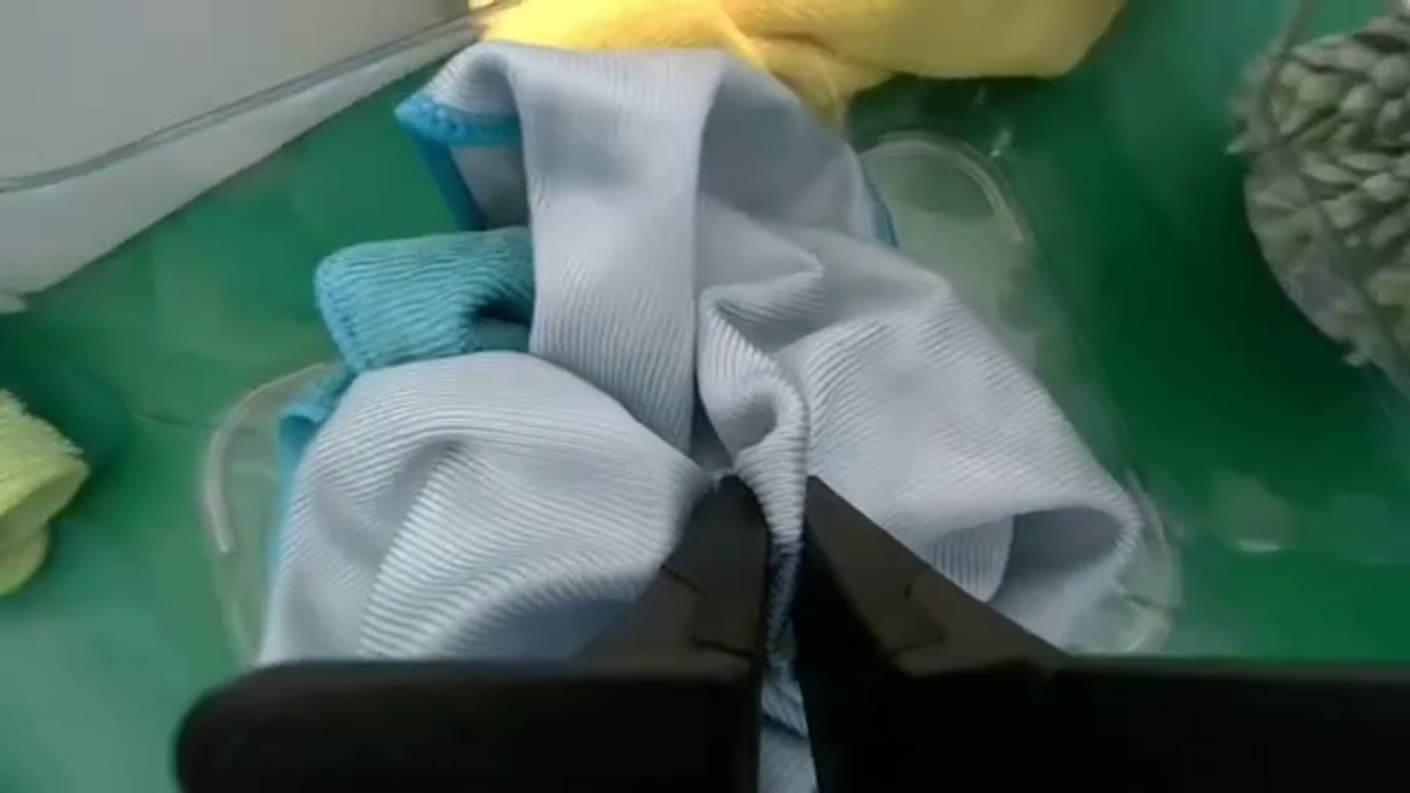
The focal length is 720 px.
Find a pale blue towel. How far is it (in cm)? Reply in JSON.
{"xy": [752, 349], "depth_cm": 11.3}
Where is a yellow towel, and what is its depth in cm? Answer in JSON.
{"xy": [833, 45], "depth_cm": 15.7}
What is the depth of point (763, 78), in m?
0.14
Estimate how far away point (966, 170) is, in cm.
19.7
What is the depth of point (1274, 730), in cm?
3.5
